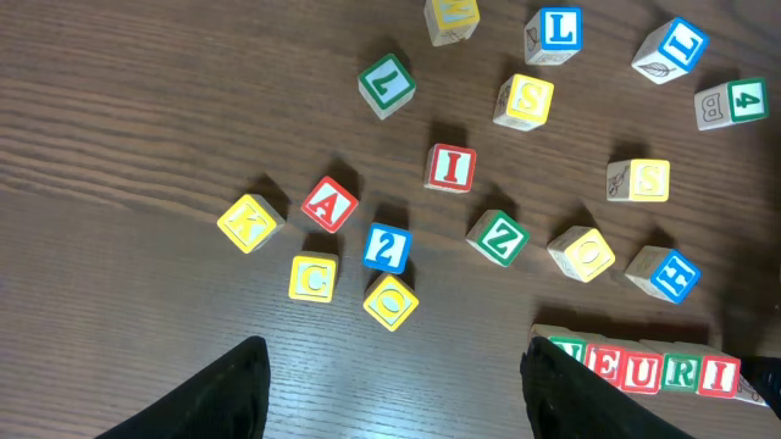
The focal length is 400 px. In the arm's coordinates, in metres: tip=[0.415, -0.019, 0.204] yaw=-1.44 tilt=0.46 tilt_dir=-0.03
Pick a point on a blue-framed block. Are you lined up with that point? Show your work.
Blue-framed block: at (383, 264)
Where the gripper would land: (370, 267)
Error right in the image ≈ 0.008 m
Error up in the image ≈ 0.003 m
Image right, in the arm's axes = (cos(yaw), sin(yaw)) = (cos(-1.44), sin(-1.44)) = (0.130, -0.991)
Image up, in the arm's axes = (-sin(yaw), cos(yaw)) = (0.991, 0.130)
Move = error right · image right + error up · image up = 0.008 · (0.130, -0.991) + 0.003 · (0.991, 0.130) = (0.004, -0.008) m
Target = tip + move = (0.415, -0.019) + (0.004, -0.008) = (0.419, -0.027) m
Distance to move = √(0.004² + (-0.008)²) = 0.009 m
Lined up (within 0.02 m)? 0.009 < 0.02, so yes
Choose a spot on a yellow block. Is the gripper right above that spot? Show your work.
Yellow block: at (392, 303)
Where the gripper would land: (370, 267)
Error right in the image ≈ 0.015 m
Error up in the image ≈ -0.025 m
Image right, in the arm's axes = (cos(yaw), sin(yaw)) = (cos(-1.44), sin(-1.44)) = (0.130, -0.991)
Image up, in the arm's axes = (-sin(yaw), cos(yaw)) = (0.991, 0.130)
Move = error right · image right + error up · image up = 0.015 · (0.130, -0.991) + (-0.025) · (0.991, 0.130) = (-0.023, -0.018) m
Target = tip + move = (0.415, -0.019) + (-0.023, -0.018) = (0.392, -0.037) m
Distance to move = √((-0.023)² + (-0.018)²) = 0.029 m
Lined up (within 0.02 m)? 0.029 ≥ 0.02, so no
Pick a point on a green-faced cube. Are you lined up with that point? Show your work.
Green-faced cube: at (386, 83)
Where the gripper would land: (370, 267)
Error right in the image ≈ 0.009 m
Error up in the image ≈ 0.127 m
Image right, in the arm's axes = (cos(yaw), sin(yaw)) = (cos(-1.44), sin(-1.44)) = (0.130, -0.991)
Image up, in the arm's axes = (-sin(yaw), cos(yaw)) = (0.991, 0.130)
Move = error right · image right + error up · image up = 0.009 · (0.130, -0.991) + 0.127 · (0.991, 0.130) = (0.127, 0.008) m
Target = tip + move = (0.415, -0.019) + (0.127, 0.008) = (0.542, -0.011) m
Distance to move = √(0.127² + 0.008²) = 0.127 m
Lined up (within 0.02 m)? 0.127 ≥ 0.02, so no
